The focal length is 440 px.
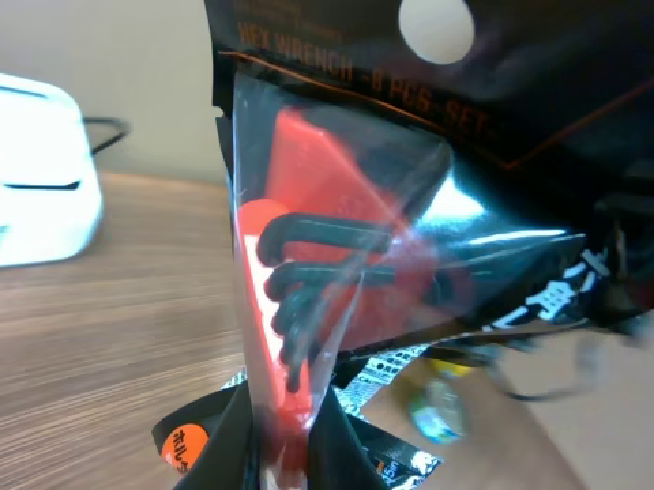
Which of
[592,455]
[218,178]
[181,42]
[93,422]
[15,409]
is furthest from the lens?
[592,455]

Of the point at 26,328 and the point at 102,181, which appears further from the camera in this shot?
the point at 102,181

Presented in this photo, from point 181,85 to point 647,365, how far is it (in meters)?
0.759

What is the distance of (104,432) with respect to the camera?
0.954 feet

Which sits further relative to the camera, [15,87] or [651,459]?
[651,459]

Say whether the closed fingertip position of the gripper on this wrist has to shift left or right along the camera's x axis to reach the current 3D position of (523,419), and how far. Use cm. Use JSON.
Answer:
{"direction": "right", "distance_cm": 34.5}

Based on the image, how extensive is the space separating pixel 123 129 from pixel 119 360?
0.243 m

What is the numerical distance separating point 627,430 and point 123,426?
734 millimetres

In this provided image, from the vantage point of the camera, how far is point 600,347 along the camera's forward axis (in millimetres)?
743

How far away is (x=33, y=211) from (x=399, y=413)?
17.72 inches

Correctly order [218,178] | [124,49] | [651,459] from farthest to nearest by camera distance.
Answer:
[651,459]
[218,178]
[124,49]

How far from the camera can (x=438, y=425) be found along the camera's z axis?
1.791 ft

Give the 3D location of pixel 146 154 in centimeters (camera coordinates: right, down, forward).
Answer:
(-20.8, -10.4, 49.0)

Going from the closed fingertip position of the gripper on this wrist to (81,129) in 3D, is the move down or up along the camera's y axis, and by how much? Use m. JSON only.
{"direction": "up", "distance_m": 0.130}

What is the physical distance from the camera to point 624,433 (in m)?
0.704

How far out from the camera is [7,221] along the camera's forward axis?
0.286 m

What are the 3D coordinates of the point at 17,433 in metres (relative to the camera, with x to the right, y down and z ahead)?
(-0.191, 0.116, 0.253)

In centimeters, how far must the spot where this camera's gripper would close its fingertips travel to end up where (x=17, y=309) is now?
29.6

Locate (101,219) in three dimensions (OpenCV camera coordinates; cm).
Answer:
(-21.6, -2.4, 40.5)

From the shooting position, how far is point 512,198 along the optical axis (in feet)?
0.328

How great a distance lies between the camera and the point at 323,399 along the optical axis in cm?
8.0

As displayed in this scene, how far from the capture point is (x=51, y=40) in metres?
0.329

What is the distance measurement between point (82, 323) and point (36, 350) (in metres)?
0.041

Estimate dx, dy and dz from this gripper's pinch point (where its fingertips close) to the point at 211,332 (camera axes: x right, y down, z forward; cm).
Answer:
(-10.1, 5.0, 32.2)

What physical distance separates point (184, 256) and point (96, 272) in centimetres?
10.3

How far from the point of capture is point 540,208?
101mm
